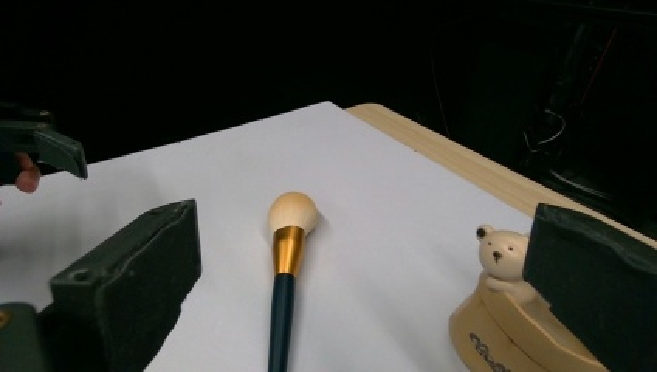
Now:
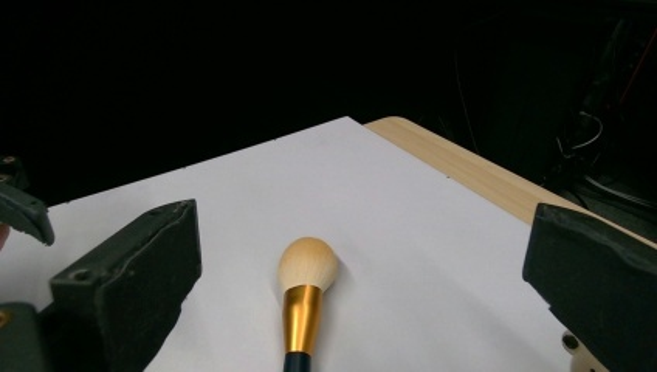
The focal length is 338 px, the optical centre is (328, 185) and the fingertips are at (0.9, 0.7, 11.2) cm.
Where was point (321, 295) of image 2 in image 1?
[304, 236]
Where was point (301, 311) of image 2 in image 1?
[288, 245]
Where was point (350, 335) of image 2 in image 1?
[328, 269]
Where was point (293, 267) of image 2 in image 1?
[281, 212]
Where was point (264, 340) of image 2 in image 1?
[255, 272]
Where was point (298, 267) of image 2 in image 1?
[285, 212]
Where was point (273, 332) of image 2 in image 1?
[263, 265]
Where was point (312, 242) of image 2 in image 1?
[297, 195]
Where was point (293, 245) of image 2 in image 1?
[281, 197]
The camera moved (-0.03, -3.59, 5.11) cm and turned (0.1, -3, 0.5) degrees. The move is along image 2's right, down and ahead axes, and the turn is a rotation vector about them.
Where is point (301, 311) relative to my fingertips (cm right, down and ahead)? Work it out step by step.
Same point in image 1: (288, 245)
Lens distortion: small
Without the rotation = (288, 245) rotated by (-0.1, 3, -0.5) degrees = (306, 246)
Shift in y = 246 − 311 = -65 px
Pixels from centre = 246 − 185 = 61 px
Depth = (focal length × move down − pixels from centre × move ahead) / shift = (338 × (-3.59) − 61 × 5.11) / (-65) = (-1213.42 − 311.71) / (-65) = -1525.13 / (-65) = 23.5 cm
Right of the camera = (x − centre x) × depth / focal length = (301 − 328) × 23.5 / 338 = -1.9 cm
Down from the camera = (y − centre y) × depth / focal length = (311 − 185) × 23.5 / 338 = 8.8 cm
From the fingertips = (right, down, depth) − fingertips = (-1.9, 8.8, 23.5) − (0.9, 0.7, 11.2) = (-2.8, 8.1, 12.3) cm
Between the fingers? no
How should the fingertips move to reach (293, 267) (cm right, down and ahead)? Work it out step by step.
Same point in image 1: (281, 212)
Lens distortion: small
Without the rotation = (281, 212) rotated by (-0.1, 3, -0.5) degrees = (299, 213)
Shift in y = 213 − 267 = -54 px
Pixels from centre = 213 − 185 = 28 px
Depth = (focal length × move down − pixels from centre × move ahead) / shift = (338 × (-3.59) − 28 × 5.11) / (-54) = (-1213.42 − 143.08) / (-54) = -1356.5 / (-54) = 25.1 cm
Right of the camera = (x − centre x) × depth / focal length = (293 − 328) × 25.1 / 338 = -2.6 cm
Down from the camera = (y − centre y) × depth / focal length = (267 − 185) × 25.1 / 338 = 6.1 cm
From the fingertips = (right, down, depth) − fingertips = (-2.6, 6.1, 25.1) − (0.9, 0.7, 11.2) = (-3.5, 5.4, 13.9) cm
Between the fingers? no
